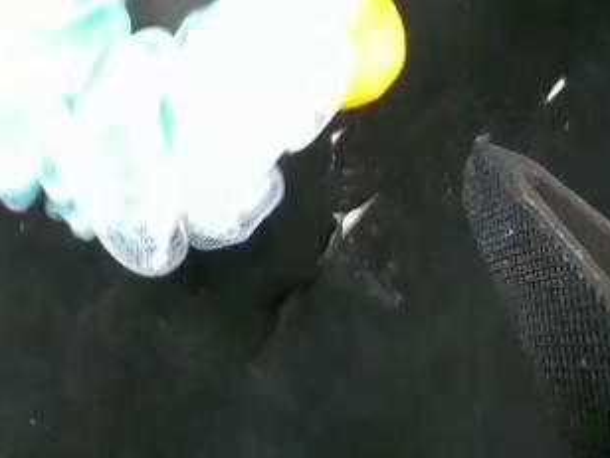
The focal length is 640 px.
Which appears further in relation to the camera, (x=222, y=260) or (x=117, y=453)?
(x=222, y=260)

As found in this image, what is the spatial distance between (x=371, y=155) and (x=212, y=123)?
0.628ft

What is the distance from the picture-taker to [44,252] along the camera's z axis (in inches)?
11.76

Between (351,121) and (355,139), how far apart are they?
0.011 metres

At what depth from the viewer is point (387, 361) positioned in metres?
0.309

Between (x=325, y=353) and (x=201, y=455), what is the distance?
0.237 ft

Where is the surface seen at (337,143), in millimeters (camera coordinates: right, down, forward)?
(16, -46, 350)

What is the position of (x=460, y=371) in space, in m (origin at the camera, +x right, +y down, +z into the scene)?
(0.068, 0.064, 0.313)

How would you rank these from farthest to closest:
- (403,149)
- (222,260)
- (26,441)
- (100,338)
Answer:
(403,149) > (222,260) > (100,338) > (26,441)

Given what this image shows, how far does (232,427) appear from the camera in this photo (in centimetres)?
28.4

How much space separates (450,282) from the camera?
1.082ft

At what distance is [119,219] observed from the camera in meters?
0.173

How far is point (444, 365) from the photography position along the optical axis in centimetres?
31.3

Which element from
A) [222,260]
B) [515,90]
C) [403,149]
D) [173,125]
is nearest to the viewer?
[173,125]

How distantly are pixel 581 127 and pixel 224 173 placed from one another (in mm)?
270

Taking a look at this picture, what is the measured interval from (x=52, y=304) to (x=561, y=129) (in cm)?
28.4

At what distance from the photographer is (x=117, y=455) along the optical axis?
27.1 cm

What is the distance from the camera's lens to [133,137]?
0.167m

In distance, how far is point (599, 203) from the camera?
36.3cm

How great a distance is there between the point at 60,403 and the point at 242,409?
0.266 ft

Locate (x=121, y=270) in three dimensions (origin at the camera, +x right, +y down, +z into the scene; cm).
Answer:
(-8.9, 2.1, 30.3)

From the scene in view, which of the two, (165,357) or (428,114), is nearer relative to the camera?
(165,357)

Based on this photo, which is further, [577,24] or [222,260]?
[577,24]
